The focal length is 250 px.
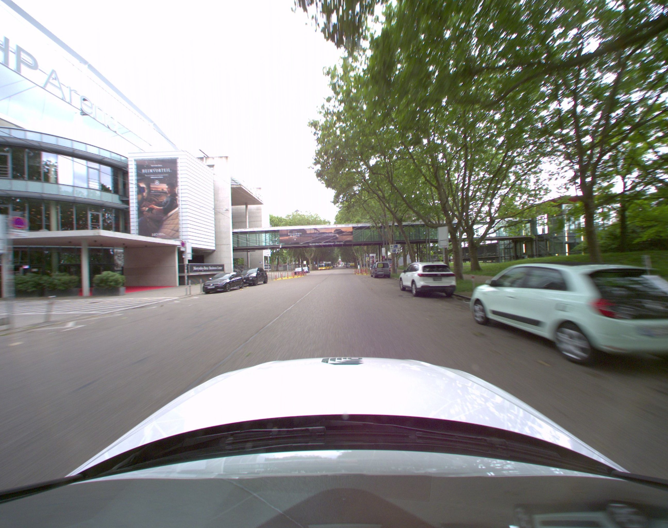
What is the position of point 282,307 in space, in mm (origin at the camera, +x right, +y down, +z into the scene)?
(-2117, 1665, 9382)

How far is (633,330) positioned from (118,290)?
2508cm

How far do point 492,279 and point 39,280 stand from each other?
28.4m

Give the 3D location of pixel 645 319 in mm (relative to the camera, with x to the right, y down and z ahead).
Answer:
(4273, 779, 3478)

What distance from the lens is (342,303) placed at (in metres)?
9.87

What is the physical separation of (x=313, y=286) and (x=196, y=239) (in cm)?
1829

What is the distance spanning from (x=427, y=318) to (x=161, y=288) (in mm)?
26004

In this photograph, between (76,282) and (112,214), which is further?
(112,214)

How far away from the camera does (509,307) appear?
527 centimetres

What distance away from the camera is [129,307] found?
12813 millimetres

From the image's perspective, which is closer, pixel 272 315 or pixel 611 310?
pixel 611 310

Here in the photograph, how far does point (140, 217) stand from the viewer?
89.0 ft

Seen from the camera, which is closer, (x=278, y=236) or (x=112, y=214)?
(x=112, y=214)

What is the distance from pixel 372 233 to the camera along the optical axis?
132 ft

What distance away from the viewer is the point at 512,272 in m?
5.53

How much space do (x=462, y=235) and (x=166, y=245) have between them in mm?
33616

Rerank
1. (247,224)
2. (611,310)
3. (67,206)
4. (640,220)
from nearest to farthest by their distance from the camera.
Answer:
(611,310) → (640,220) → (67,206) → (247,224)

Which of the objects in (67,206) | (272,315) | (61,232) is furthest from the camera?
(67,206)

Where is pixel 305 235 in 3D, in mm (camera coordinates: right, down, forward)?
(-5504, -4365, 40741)

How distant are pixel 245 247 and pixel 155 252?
14.8 metres

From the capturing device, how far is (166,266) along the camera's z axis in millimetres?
26155

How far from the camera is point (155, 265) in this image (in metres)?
26.1

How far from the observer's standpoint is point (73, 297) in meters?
18.2
